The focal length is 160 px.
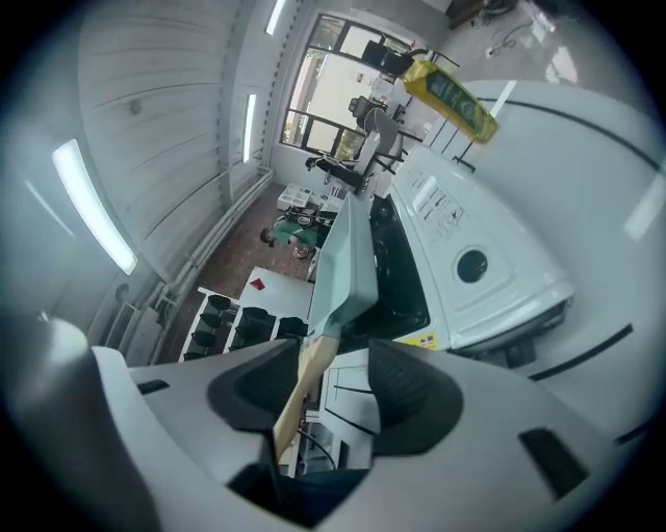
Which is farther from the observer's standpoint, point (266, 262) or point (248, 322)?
point (266, 262)

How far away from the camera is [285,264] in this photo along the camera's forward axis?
2.71 m

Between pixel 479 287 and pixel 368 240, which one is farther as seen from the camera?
pixel 368 240

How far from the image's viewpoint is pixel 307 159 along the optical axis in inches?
124.88

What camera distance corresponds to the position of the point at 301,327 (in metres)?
1.69

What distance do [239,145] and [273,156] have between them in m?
1.25

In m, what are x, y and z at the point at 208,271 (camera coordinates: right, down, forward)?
(-2.019, 0.122, 2.142)

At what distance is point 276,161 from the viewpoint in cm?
340.2

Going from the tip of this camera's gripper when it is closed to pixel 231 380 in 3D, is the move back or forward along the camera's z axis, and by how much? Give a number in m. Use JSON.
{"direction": "back", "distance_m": 0.065}

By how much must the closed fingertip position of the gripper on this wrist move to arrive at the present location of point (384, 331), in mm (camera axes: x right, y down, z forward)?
(61, 20, 49)

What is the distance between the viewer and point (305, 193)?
3.57 meters

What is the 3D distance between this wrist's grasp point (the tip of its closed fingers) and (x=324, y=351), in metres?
0.06

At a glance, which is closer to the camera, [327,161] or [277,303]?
[277,303]

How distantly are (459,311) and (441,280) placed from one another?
1.10 inches

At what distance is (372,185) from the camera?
2932 mm

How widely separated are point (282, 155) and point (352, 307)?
434.1 cm

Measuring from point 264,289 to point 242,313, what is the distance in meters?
0.40

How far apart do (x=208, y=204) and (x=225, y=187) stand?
1.509 ft

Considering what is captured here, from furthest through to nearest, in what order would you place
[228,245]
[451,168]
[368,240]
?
[228,245] → [368,240] → [451,168]

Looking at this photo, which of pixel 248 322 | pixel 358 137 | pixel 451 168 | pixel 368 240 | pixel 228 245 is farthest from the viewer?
pixel 358 137

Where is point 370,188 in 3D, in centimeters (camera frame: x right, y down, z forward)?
(75.1, -152.7, 293.5)

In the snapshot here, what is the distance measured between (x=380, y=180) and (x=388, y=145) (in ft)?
5.10

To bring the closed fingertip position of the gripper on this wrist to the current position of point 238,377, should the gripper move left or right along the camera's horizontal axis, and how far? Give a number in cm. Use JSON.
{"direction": "left", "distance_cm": 2.7}

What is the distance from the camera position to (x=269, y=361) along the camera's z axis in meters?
0.06

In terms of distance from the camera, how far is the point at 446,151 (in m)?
0.21

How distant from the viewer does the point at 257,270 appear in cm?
192.3

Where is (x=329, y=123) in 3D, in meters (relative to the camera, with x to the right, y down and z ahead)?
(-0.095, -3.133, 2.779)
